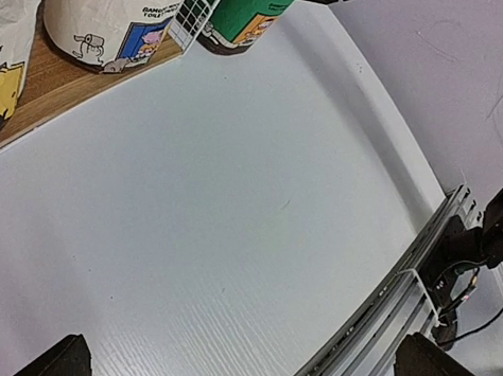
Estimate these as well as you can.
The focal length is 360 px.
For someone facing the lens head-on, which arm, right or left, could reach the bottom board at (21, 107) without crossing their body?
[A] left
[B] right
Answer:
[B] right
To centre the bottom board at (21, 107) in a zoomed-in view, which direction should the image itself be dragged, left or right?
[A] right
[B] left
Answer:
[A] right
